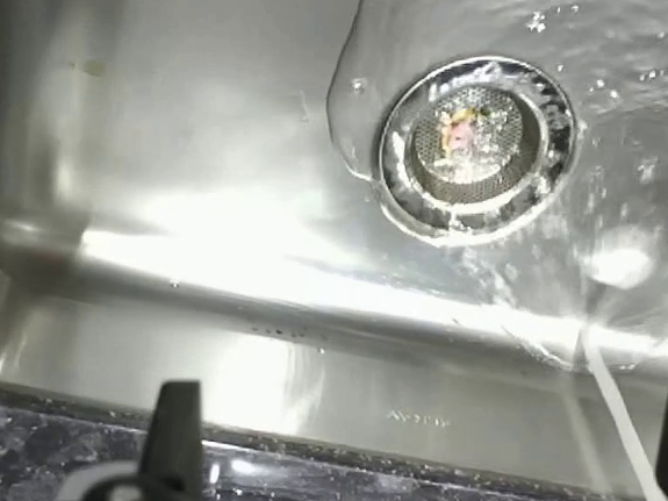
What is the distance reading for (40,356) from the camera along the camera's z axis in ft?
1.452

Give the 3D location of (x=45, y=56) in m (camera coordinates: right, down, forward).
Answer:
(-0.149, -0.100, 0.440)

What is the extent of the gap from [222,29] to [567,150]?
212 millimetres

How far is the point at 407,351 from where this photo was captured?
1.767ft

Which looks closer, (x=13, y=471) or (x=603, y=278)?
(x=13, y=471)

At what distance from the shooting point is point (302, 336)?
0.525 metres

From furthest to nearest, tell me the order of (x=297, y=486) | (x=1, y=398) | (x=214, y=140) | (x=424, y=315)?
(x=424, y=315), (x=214, y=140), (x=297, y=486), (x=1, y=398)

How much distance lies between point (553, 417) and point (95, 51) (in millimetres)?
345

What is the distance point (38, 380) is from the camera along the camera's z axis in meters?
0.422

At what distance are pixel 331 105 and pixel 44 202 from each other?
0.563ft

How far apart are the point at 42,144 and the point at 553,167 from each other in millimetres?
295

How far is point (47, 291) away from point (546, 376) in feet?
1.048

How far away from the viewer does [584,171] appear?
0.523 metres

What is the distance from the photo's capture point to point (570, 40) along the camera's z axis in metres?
0.478

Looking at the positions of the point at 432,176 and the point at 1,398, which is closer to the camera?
the point at 1,398

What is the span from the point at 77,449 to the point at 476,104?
28.7cm

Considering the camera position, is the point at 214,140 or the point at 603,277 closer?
the point at 214,140

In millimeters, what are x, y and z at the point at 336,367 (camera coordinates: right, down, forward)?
(1, 72, 515)

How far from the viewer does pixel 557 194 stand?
53.0 cm

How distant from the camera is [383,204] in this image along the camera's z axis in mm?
517

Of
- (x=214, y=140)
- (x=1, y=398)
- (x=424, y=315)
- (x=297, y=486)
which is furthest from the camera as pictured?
(x=424, y=315)

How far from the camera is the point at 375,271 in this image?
53.9 cm

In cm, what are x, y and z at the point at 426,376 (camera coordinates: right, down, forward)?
(5.7, 7.9, 53.1)
